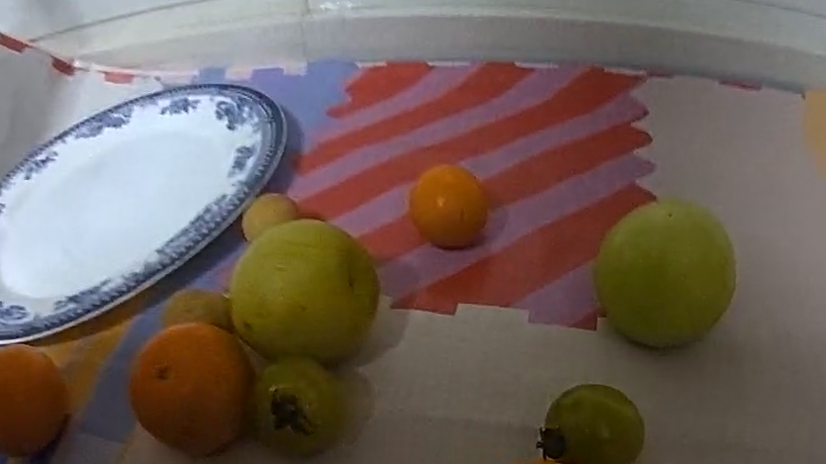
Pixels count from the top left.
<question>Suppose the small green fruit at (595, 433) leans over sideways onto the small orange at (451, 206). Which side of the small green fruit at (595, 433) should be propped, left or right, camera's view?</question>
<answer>Left</answer>
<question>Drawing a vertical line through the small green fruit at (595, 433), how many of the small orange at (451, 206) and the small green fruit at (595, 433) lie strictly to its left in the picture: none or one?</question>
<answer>One</answer>
